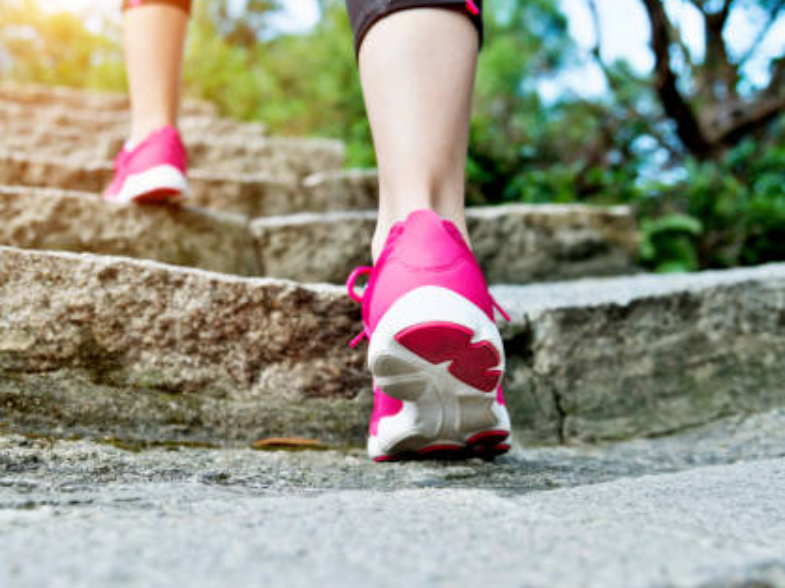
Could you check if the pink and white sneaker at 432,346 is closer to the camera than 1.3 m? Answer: yes
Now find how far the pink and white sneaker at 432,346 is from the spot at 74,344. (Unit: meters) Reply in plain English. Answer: Straight line: 0.276 m.
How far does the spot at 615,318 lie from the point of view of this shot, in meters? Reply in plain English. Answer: I'd estimate 0.842 m.
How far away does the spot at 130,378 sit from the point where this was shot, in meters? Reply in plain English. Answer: 0.715 m or so.
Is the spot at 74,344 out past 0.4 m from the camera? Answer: yes
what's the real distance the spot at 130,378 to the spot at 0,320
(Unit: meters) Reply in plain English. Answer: Close to 0.108 m.
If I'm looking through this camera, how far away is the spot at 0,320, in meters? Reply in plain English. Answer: Its depth is about 0.692 m.
